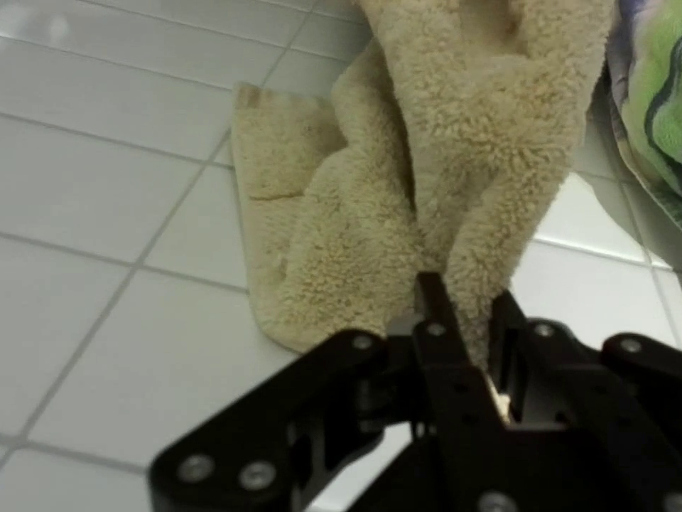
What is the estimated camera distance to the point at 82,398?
0.168 metres

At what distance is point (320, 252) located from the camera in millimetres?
189

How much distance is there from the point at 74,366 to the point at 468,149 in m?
0.143

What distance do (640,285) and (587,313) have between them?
40mm

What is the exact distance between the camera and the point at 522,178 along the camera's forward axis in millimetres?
150

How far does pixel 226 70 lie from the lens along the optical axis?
32.8cm

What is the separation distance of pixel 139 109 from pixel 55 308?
137 mm

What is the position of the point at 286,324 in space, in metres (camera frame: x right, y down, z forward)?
(-0.019, 0.025, 0.188)

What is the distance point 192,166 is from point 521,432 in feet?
0.690

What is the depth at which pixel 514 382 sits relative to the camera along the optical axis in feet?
0.424

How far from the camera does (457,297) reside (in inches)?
6.31

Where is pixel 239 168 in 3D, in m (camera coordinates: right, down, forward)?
(-0.048, -0.041, 0.249)

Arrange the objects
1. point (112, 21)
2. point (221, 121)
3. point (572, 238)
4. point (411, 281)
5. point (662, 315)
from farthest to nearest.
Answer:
point (112, 21), point (221, 121), point (572, 238), point (662, 315), point (411, 281)

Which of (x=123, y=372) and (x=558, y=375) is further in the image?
(x=123, y=372)

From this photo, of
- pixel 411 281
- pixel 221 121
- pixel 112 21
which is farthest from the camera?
pixel 112 21

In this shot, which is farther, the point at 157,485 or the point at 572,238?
the point at 572,238

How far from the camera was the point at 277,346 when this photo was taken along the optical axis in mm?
190

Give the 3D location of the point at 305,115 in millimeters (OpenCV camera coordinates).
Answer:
(-18, -72, 270)

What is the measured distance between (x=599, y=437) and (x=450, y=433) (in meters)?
0.024

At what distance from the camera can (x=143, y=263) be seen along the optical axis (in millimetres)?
210

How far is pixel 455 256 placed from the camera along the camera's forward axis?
0.162 meters

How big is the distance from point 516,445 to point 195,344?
13.1 centimetres

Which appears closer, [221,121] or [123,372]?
[123,372]
